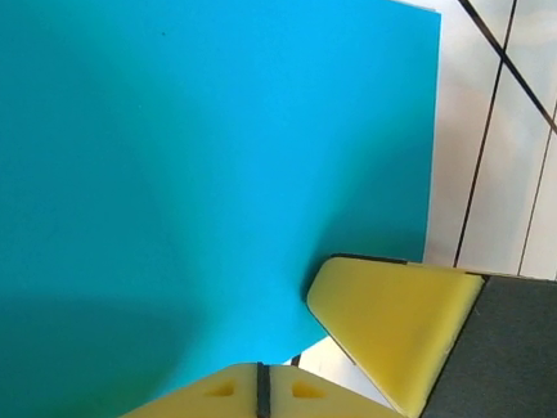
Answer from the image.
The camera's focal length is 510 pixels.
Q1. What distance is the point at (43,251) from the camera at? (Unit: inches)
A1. About 3.1 in.

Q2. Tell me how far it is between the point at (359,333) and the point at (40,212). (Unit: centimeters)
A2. About 7.7 cm.

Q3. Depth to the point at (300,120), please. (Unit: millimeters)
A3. About 123 mm.

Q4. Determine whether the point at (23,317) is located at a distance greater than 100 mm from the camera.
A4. No.

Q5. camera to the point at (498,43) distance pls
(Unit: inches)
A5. About 8.4 in.

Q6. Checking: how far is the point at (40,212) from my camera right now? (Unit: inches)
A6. About 3.1 in.

